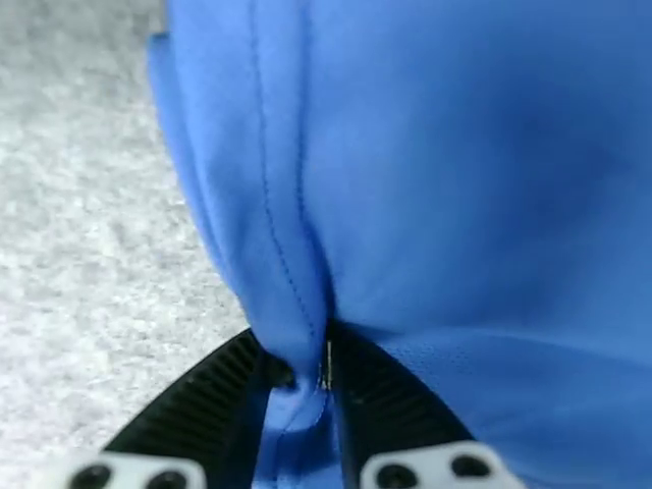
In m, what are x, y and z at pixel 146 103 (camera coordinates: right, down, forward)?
(-0.030, -0.025, 0.084)

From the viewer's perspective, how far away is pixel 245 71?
79 millimetres

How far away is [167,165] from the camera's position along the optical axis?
0.091 metres

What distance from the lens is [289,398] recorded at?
0.402 feet

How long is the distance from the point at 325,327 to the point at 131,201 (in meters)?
0.053

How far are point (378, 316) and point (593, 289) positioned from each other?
0.048m

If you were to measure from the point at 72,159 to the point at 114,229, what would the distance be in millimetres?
17

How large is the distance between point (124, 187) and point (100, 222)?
0.011 meters

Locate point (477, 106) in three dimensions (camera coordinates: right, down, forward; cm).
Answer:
(2.9, -2.4, 8.3)

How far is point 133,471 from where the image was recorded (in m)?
0.072

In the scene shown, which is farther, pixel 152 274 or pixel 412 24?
pixel 152 274

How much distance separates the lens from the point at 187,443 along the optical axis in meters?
0.081

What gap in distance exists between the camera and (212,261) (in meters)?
0.101

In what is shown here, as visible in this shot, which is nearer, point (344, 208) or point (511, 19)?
point (511, 19)

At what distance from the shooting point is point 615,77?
0.078 meters

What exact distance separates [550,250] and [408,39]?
0.054 m

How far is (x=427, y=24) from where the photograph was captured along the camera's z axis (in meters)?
0.075

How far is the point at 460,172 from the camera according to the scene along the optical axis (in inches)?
3.54

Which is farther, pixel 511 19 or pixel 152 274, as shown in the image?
pixel 152 274

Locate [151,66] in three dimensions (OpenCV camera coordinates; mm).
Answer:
(-28, -30, 80)
